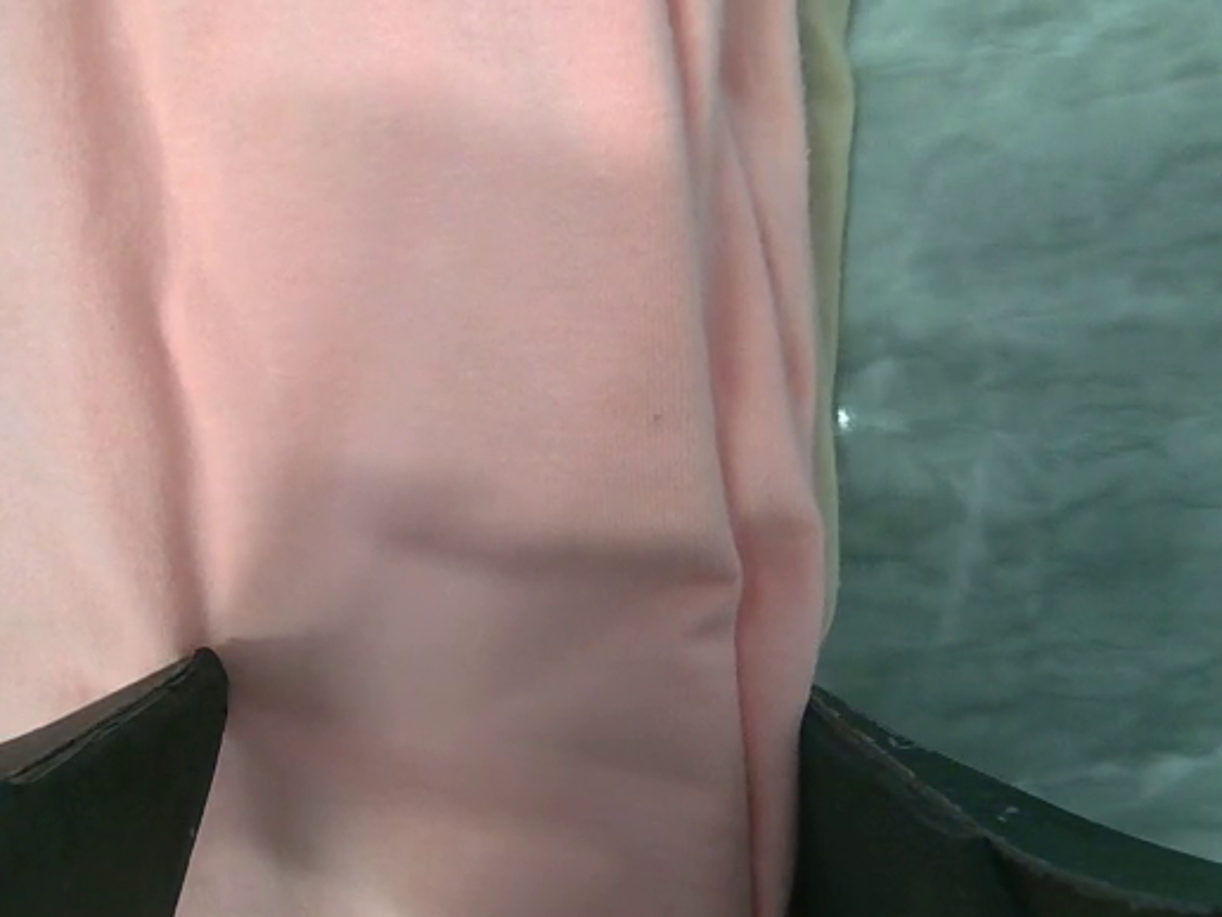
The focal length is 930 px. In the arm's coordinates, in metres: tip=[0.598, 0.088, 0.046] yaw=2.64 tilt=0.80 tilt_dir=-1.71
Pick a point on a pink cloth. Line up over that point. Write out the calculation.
Pink cloth: pixel (349, 344)
Spot straight below the gripper: (485, 684)
Gap right in the picture ~ -0.019 m
Gap up in the picture ~ 0.053 m
Picture right, in the arm's axes = (cos(yaw), sin(yaw)) = (cos(2.64), sin(2.64)) = (-0.877, 0.481)
Picture up, in the arm's axes = (-sin(yaw), cos(yaw)) = (-0.481, -0.877)
Move = gap right * picture right + gap up * picture up = -0.019 * (-0.877, 0.481) + 0.053 * (-0.481, -0.877) = (-0.009, -0.056) m
Target = tip + move = (0.598, 0.088) + (-0.009, -0.056) = (0.589, 0.032) m
Distance to move = sqrt((-0.009)**2 + (-0.056)**2) = 0.057 m
Lined up to begin with (within 0.02 m)? 0.057 >= 0.02, so no
